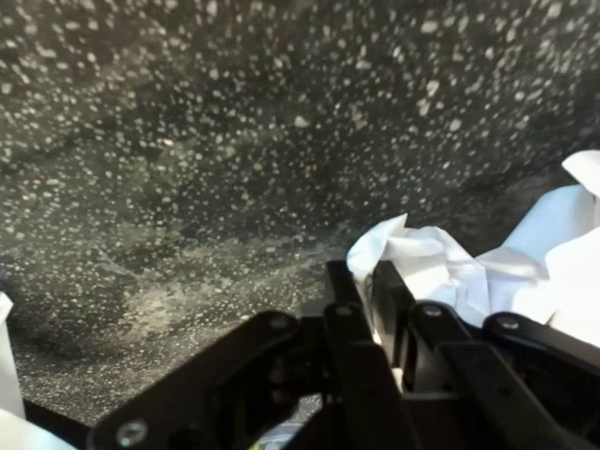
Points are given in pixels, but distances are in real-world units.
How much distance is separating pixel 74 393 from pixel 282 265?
201mm

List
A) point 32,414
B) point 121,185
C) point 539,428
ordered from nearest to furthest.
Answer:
point 539,428, point 121,185, point 32,414

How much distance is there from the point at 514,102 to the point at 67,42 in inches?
5.06

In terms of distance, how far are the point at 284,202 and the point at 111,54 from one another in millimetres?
75

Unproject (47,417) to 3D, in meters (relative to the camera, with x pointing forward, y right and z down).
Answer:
(0.326, -0.185, 0.141)

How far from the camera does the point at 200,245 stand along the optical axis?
0.613 ft

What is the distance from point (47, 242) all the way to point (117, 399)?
0.576ft

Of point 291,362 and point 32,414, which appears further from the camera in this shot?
point 32,414

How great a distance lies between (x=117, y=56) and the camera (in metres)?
0.123

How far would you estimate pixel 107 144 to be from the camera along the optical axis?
14.6cm

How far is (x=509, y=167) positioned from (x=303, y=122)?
0.241 ft

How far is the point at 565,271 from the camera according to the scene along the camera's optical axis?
0.510 feet

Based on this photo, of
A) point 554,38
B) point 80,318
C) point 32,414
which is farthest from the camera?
point 32,414

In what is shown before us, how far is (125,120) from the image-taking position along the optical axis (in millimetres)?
139

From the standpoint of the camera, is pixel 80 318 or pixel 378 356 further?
pixel 80 318

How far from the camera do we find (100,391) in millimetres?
301

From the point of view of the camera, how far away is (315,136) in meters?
0.147

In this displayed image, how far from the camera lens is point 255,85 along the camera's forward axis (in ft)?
0.435

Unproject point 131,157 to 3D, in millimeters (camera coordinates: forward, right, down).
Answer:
(150, -56, -23)

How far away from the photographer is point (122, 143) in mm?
146

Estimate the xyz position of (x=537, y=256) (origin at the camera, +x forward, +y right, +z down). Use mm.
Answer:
(164, 82, 11)

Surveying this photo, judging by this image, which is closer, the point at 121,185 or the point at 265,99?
the point at 265,99

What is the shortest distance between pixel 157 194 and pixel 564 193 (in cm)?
14.4
